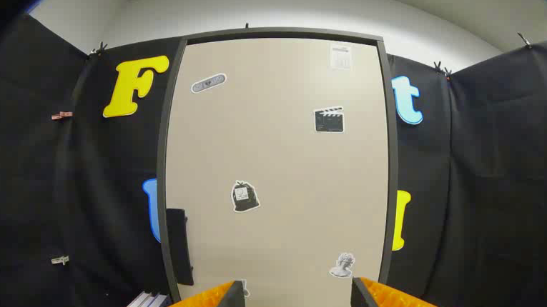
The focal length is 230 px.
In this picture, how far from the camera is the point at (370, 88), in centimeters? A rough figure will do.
36 cm
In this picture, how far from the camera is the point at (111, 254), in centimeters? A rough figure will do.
65 cm
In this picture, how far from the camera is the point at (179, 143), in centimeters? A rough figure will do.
35 cm
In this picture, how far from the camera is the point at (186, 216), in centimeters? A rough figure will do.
33 cm
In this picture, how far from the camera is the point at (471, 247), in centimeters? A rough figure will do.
67 cm
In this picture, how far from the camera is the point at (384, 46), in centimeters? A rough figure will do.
37 cm
